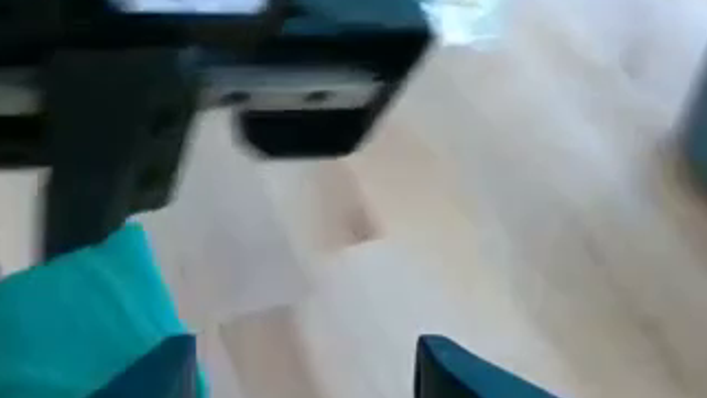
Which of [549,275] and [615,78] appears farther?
[615,78]

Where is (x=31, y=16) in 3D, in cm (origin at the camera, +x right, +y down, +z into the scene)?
(-5.9, -3.4, 12.6)

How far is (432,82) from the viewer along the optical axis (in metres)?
0.41

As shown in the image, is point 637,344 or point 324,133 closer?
point 324,133

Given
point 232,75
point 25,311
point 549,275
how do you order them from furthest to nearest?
1. point 549,275
2. point 232,75
3. point 25,311

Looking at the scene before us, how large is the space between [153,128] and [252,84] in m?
0.03

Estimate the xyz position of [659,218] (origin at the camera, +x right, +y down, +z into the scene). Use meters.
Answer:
(0.145, 0.010, 0.368)

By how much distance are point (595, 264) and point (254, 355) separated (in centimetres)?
16.4

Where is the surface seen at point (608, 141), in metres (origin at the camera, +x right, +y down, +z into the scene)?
(0.130, -0.029, 0.396)

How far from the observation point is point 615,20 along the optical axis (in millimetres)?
458

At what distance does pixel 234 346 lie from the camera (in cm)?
29.9

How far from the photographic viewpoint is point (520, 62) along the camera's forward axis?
16.81 inches

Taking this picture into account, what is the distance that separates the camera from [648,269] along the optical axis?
0.35 meters

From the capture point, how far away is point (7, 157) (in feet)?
0.51

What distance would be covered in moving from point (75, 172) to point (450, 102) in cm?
29.8

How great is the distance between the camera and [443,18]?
444 millimetres

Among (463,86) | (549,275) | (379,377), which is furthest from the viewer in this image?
(463,86)

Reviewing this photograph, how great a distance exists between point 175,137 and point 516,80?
30.5cm

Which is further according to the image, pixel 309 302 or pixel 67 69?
pixel 309 302

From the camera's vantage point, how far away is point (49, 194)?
0.12 m

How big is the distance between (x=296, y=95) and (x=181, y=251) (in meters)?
0.18

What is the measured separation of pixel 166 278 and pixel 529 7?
28.1cm

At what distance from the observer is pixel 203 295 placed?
313mm
